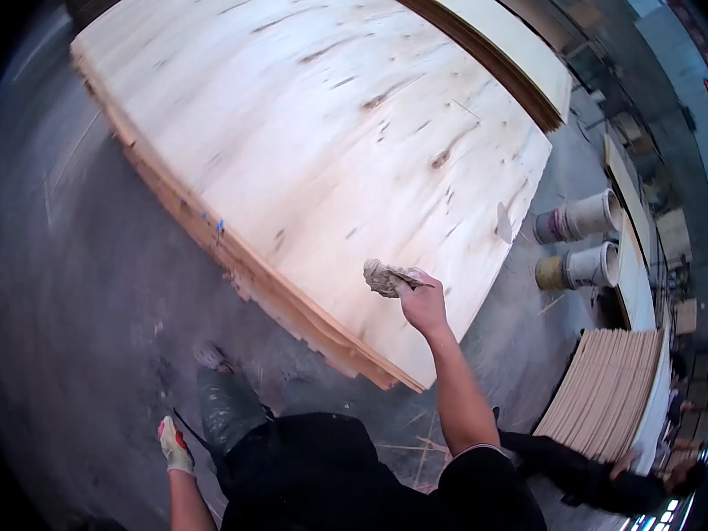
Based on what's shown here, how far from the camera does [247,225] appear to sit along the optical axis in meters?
0.60

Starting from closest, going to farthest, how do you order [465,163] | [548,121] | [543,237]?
[465,163]
[548,121]
[543,237]

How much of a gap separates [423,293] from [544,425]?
6.870 feet

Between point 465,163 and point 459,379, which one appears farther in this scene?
point 465,163

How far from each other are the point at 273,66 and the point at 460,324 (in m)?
0.95

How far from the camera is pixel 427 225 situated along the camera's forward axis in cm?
72.3

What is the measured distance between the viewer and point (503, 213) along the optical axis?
0.81m

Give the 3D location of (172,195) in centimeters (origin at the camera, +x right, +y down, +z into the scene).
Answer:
(-50.9, -19.3, 61.5)

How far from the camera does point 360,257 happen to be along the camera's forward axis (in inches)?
26.30

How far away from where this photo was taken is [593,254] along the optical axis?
4.087 ft

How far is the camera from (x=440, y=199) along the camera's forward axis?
29.21 inches

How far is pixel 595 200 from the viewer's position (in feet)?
3.92

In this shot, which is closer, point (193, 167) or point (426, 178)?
point (193, 167)

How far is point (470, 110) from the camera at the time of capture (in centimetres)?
82.2

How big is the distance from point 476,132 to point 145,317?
174.8cm

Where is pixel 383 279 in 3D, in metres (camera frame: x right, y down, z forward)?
(0.054, 0.026, 0.496)

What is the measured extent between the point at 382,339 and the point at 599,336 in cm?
223.5

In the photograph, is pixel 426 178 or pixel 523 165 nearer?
pixel 426 178

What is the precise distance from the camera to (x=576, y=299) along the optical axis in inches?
72.57

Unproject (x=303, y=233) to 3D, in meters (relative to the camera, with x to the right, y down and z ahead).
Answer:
(-0.121, -0.076, 0.632)

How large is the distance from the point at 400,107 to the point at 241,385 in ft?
3.28

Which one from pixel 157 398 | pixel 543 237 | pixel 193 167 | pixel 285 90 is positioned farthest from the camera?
pixel 543 237

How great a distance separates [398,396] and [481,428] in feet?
3.63
